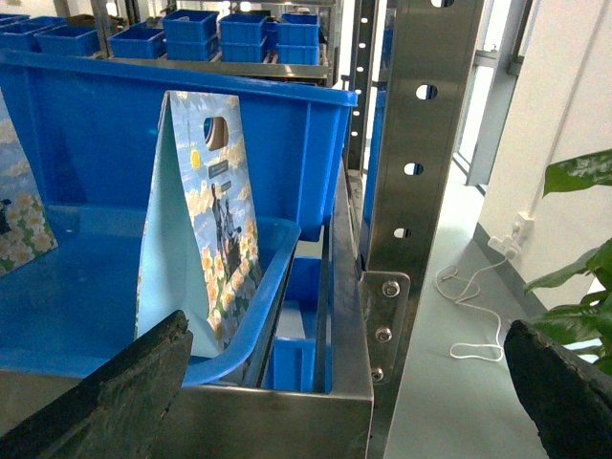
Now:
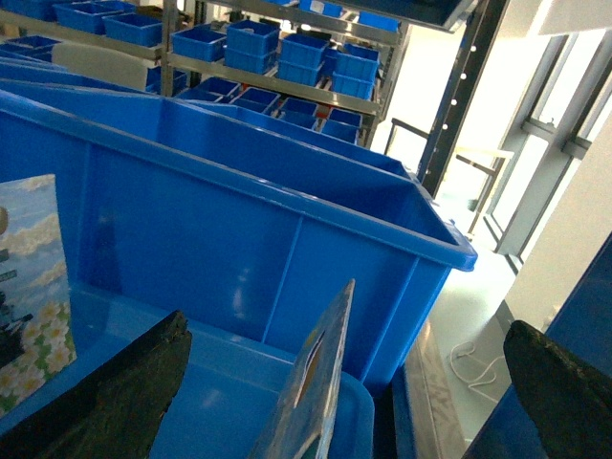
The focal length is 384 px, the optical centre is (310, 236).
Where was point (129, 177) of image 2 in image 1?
[67, 92]
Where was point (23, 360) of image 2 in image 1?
[12, 236]
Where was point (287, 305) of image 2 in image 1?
hidden
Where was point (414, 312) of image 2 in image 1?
[322, 156]
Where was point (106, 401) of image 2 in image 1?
on the gripper
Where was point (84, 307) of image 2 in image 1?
[58, 217]
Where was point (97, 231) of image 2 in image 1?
[53, 148]
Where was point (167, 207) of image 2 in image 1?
[104, 111]
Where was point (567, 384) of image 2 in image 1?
on the gripper
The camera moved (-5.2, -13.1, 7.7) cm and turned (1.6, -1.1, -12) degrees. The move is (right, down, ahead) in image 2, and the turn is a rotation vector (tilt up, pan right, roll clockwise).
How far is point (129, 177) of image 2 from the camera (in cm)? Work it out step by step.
Same point in image 1: (67, 92)
Lens distortion: small
Without the rotation = (67, 92) rotated by (-1.6, 1.1, 12) degrees = (113, 60)
Shift in y = 60 - 177 = -117 px
Pixels from centre = 60 - 236 = -176 px
Depth = (focal length · move down - pixels from centre · move ahead) / shift = (384 · (-13.1) - (-176) · 7.7) / (-117) = (-5030.4 - (-1355.2)) / (-117) = -3675.2 / (-117) = 31.4 cm
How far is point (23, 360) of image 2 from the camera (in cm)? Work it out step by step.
Same point in image 1: (12, 236)
Lens distortion: small
Without the rotation = (12, 236) rotated by (-1.6, 1.1, 12) degrees = (29, 186)
Shift in y = 186 - 360 = -174 px
Pixels from centre = 186 - 236 = -50 px
Depth = (focal length · move down - pixels from centre · move ahead) / shift = (384 · (-13.1) - (-50) · 7.7) / (-174) = (-5030.4 - (-385)) / (-174) = -4645.4 / (-174) = 26.7 cm
